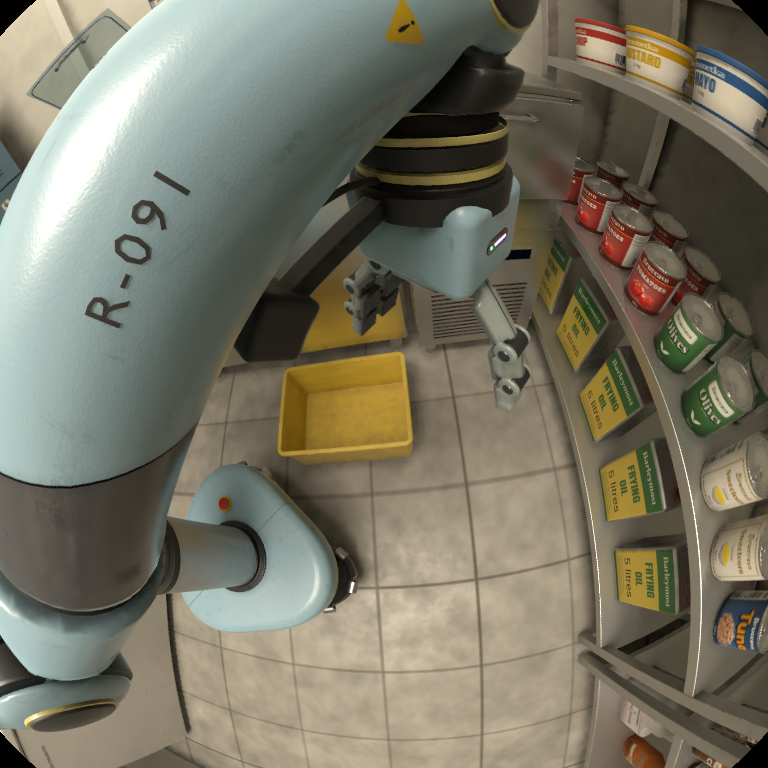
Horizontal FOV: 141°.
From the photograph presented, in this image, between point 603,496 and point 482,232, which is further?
point 603,496

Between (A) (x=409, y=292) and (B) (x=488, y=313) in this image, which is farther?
(A) (x=409, y=292)

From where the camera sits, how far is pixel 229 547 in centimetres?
56.1

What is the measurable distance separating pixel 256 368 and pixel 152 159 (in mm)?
1337

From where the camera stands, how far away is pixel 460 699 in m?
0.58

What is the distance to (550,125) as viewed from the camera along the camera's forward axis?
37.6cm

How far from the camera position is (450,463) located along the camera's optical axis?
955 millimetres

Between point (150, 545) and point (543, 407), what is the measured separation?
1107 mm

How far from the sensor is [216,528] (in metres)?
0.58

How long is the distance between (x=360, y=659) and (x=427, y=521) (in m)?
0.51

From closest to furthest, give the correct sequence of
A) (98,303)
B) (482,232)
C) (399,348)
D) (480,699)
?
(98,303)
(482,232)
(480,699)
(399,348)

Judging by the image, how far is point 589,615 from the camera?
24.89 inches

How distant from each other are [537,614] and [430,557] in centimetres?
39.6

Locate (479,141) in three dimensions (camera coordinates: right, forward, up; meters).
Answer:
(0.031, 0.076, 0.078)

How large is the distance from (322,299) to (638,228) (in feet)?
2.63

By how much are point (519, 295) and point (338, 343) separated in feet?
1.96

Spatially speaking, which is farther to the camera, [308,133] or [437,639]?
[437,639]

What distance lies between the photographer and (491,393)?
1.04 metres

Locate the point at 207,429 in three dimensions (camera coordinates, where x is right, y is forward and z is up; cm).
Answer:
(-74.2, 116.1, -19.1)

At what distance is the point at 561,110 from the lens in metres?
0.34

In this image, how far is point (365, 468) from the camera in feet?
3.25

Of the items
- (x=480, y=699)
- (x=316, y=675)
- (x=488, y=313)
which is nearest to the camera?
(x=488, y=313)

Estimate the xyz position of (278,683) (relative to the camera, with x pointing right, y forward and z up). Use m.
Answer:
(-0.356, 0.664, -1.012)
